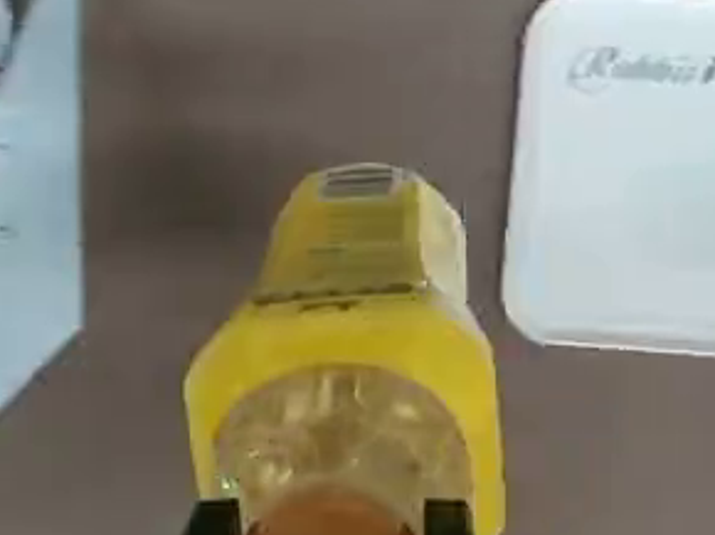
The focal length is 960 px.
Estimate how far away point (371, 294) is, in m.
0.20
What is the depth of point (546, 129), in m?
0.57
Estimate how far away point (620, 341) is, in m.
0.60
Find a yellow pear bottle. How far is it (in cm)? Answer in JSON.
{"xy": [341, 400], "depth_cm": 16.6}
